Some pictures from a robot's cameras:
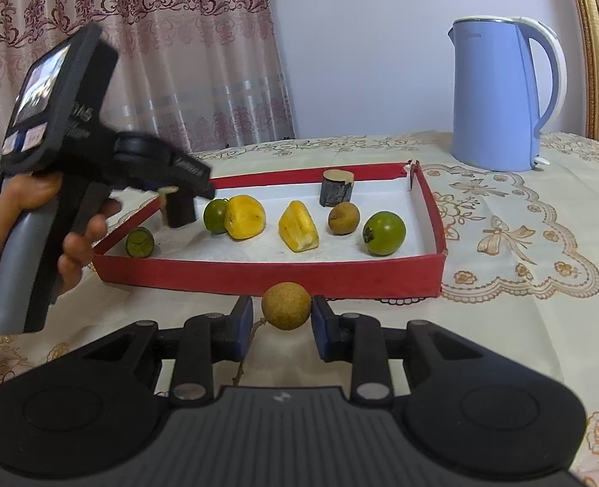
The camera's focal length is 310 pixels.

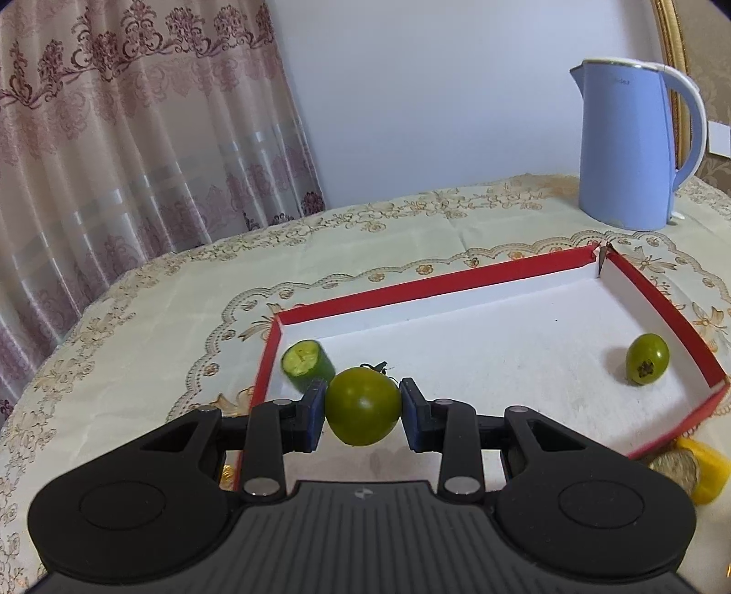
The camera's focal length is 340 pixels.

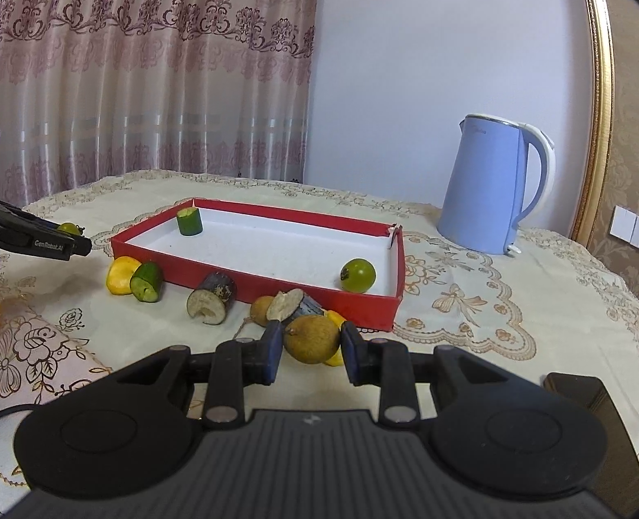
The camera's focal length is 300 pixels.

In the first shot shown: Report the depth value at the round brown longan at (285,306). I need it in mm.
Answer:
~136 millimeters
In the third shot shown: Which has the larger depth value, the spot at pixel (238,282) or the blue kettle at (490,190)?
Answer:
the blue kettle at (490,190)
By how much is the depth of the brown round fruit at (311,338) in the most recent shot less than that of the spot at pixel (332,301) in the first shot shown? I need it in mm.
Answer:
93 millimeters
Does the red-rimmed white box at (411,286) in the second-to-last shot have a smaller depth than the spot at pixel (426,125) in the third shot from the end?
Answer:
yes
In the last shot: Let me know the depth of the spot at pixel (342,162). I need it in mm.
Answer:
~1354 millimeters
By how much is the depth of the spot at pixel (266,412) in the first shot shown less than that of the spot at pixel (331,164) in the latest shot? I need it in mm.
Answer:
1343 millimeters
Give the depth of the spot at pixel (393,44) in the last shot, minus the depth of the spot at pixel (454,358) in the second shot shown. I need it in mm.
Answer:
756 millimeters
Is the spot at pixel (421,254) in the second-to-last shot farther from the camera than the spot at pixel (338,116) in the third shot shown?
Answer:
no
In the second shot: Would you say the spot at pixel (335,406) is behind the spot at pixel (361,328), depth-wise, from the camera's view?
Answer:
no
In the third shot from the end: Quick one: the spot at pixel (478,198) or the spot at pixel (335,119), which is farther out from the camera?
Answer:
the spot at pixel (335,119)
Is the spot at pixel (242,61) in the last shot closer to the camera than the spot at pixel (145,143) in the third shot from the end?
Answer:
no
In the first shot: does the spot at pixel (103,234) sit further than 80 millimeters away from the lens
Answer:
yes
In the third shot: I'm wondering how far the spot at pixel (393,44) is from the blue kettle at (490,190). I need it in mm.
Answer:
~961 millimeters
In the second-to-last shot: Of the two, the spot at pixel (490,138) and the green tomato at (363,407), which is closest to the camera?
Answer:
the green tomato at (363,407)
